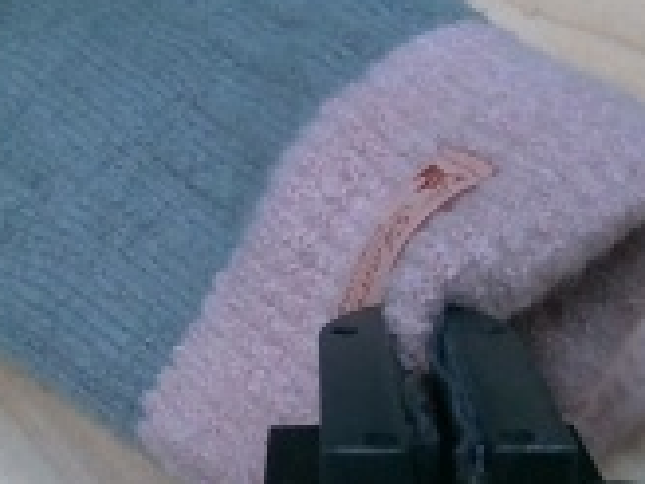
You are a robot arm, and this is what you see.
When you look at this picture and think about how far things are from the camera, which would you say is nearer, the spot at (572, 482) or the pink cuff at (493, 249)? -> the spot at (572, 482)
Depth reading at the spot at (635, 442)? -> 156 millimeters
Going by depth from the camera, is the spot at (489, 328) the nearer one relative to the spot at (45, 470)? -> yes
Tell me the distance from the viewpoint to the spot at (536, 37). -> 205 millimeters
